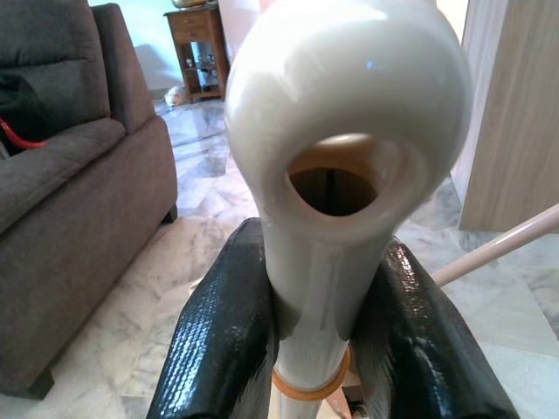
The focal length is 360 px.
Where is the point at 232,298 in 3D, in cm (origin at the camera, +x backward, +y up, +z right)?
(-6.2, -1.6, -0.9)

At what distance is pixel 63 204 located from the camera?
2.956 ft

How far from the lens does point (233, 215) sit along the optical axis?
4.975 feet

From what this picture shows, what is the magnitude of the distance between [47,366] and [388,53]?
118.1cm

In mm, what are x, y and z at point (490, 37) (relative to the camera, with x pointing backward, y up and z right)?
(-986, 473, 581)

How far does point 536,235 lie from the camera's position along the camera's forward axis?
30.8 centimetres

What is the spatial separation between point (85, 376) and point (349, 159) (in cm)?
115.4

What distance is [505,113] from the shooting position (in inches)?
38.95

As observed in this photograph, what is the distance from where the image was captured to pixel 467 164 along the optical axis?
116.7 centimetres

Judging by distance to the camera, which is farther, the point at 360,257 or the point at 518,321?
the point at 518,321

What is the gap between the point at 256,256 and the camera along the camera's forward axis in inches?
2.83

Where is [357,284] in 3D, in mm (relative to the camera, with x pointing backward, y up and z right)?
(-65, -14, 14)

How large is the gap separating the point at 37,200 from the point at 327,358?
97.1 cm

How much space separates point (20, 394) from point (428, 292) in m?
1.21

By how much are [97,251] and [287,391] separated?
1062mm

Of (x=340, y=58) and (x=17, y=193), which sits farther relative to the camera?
(x=17, y=193)

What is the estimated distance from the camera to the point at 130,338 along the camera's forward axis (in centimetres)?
105.0

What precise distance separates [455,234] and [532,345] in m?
0.44

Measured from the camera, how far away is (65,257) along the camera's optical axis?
912 millimetres

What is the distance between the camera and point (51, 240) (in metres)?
0.88

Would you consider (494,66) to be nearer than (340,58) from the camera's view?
No
